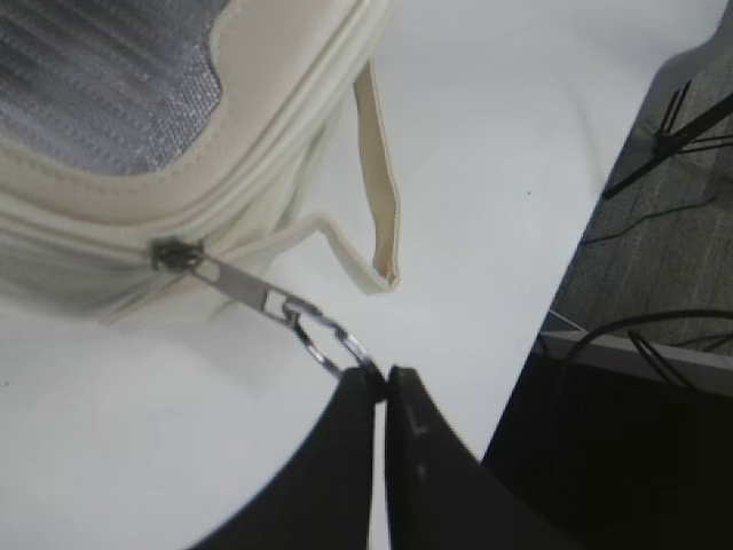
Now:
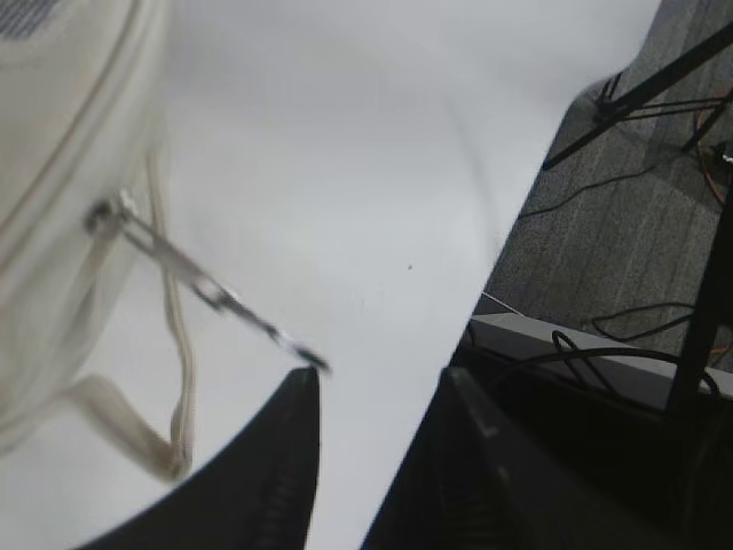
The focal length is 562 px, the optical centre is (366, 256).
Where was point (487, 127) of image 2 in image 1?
[584, 88]
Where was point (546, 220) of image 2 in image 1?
[609, 247]
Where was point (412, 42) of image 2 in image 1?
[520, 20]
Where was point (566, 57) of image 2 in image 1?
[649, 35]
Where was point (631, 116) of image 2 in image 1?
[690, 148]
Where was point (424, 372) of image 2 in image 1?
[539, 282]
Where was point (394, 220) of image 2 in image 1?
[509, 158]
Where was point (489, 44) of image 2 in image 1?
[583, 22]
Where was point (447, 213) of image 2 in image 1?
[553, 155]
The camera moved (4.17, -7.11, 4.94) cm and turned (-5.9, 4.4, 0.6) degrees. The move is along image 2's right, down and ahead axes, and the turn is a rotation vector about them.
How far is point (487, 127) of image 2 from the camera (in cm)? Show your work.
Match in image 1: (584, 88)
Lens distortion: small
Corrected for the turn = (584, 88) rotated by (5.9, -4.4, -0.6) degrees = (541, 26)
Shift in y = 26 - 127 = -101 px
Pixels from centre = 26 - 256 = -230 px
Depth = (focal length * move down - pixels from centre * move ahead) / shift = (562 * (-7.11) - (-230) * 4.94) / (-101) = (-3995.82 - (-1136.2)) / (-101) = -2859.62 / (-101) = 28.3 cm
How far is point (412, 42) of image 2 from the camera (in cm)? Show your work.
Match in image 1: (520, 20)
Lens distortion: small
Corrected for the turn = (520, 20) rotated by (5.9, -4.4, -0.6) degrees = (478, -48)
Shift in y = -48 - 42 = -90 px
Pixels from centre = -48 - 256 = -304 px
Depth = (focal length * move down - pixels from centre * move ahead) / shift = (562 * (-7.11) - (-304) * 4.94) / (-90) = (-3995.82 - (-1501.76)) / (-90) = -2494.06 / (-90) = 27.7 cm
